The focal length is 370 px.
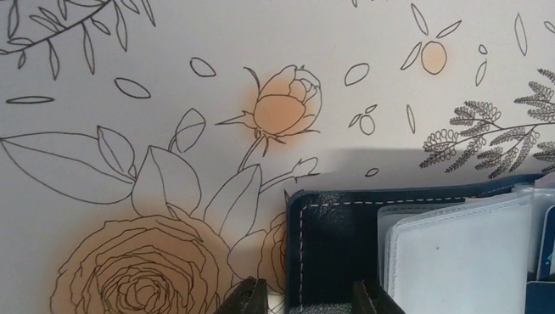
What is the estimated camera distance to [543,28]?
11.3 centimetres

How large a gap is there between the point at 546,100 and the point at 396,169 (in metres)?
0.063

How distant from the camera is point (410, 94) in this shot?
0.102m

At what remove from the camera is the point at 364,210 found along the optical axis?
0.316ft

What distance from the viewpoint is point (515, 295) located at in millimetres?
108

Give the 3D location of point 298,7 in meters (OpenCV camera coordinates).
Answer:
(0.005, -0.036, 0.089)

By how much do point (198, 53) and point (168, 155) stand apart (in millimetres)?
24

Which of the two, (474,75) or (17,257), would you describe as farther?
(474,75)

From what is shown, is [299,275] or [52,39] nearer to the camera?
[52,39]

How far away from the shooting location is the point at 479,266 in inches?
3.91

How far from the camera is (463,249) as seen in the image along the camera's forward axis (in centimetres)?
9.6

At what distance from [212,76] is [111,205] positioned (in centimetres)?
3.7

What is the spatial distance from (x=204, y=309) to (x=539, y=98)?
12.4 cm

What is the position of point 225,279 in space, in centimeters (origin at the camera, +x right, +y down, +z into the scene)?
(-1.3, 3.1, 9.4)

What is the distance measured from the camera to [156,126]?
84 millimetres

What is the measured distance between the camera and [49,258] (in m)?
0.082

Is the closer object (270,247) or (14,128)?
(14,128)

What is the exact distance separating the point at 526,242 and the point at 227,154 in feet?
0.308

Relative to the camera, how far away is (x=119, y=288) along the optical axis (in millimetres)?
87

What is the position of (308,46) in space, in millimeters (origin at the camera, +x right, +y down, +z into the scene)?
(8, -27, 91)
